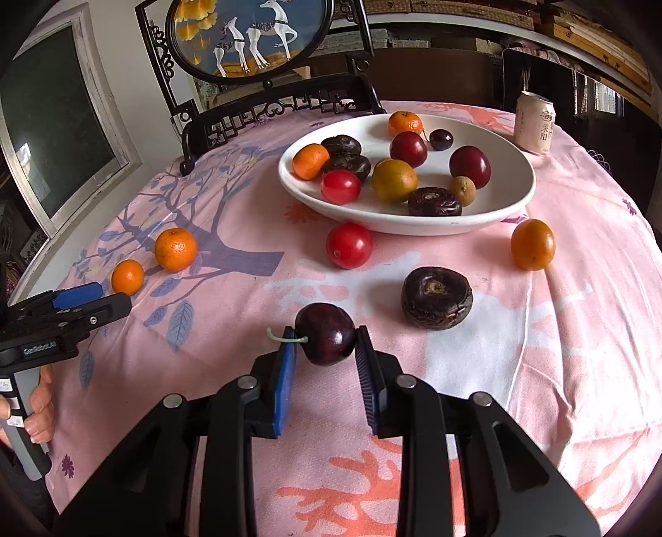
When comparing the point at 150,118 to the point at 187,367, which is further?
the point at 150,118

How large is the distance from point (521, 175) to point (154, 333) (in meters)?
0.349

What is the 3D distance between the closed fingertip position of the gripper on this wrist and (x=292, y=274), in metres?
0.065

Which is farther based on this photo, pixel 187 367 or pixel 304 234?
pixel 304 234

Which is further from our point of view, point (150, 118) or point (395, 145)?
point (150, 118)

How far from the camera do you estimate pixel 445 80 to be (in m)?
0.743

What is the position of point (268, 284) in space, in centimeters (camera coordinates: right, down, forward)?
(-4.2, 1.1, 17.8)

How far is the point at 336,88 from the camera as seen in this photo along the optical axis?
15.16 inches

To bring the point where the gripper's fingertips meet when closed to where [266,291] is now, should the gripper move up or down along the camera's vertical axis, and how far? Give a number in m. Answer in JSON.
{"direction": "up", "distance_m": 0.021}

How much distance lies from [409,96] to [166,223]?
3.457 feet

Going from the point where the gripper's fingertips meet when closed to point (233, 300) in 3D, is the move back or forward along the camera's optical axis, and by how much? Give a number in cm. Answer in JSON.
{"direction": "forward", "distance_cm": 4.7}

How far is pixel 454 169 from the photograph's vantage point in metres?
0.191

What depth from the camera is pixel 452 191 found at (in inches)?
7.00

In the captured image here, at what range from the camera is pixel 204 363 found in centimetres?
14.5

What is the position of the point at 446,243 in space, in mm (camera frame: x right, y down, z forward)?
(87, -19, 171)

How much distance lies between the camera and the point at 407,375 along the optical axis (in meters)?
0.080

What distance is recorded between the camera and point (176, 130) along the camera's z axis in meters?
1.079

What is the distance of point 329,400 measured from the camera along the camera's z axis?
0.391 ft

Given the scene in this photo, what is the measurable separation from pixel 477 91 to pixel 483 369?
1.114 metres

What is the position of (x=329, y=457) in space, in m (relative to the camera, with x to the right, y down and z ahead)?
(0.001, 0.091, 0.099)

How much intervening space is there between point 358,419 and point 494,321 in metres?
0.096

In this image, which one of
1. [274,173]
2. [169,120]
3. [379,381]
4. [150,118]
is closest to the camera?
[379,381]

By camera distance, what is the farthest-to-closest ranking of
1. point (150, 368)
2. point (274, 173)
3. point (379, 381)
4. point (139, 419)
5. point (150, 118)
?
point (150, 118) > point (274, 173) > point (150, 368) > point (139, 419) > point (379, 381)

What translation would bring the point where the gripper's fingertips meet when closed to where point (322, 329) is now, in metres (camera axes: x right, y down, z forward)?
(-0.004, -0.010, -0.015)

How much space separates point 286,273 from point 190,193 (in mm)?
261

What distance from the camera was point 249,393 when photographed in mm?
72

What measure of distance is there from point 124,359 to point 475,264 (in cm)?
28.3
